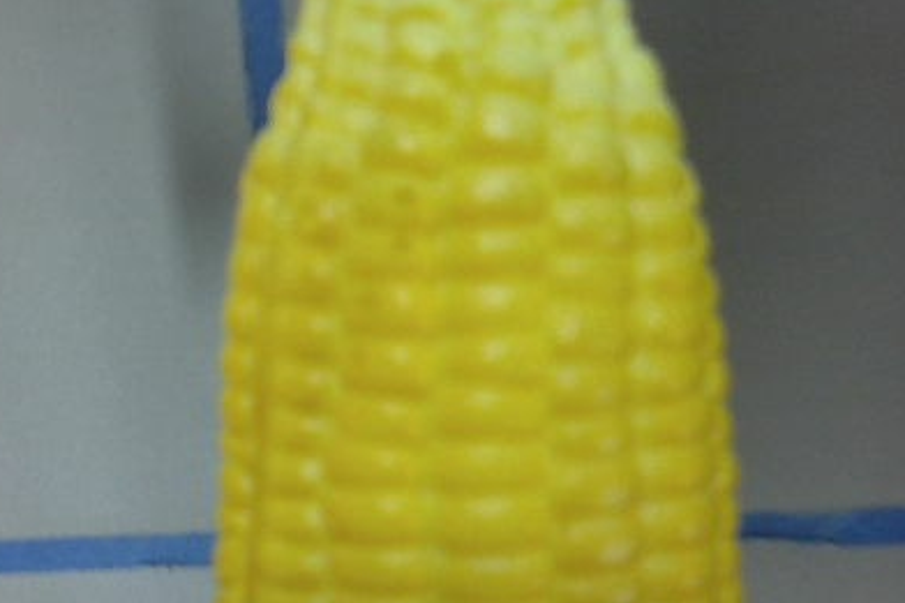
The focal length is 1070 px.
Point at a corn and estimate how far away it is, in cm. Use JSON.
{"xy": [481, 564], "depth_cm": 9.6}
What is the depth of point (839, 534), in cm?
27.4
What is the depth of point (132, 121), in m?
0.257
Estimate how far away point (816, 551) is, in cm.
27.6
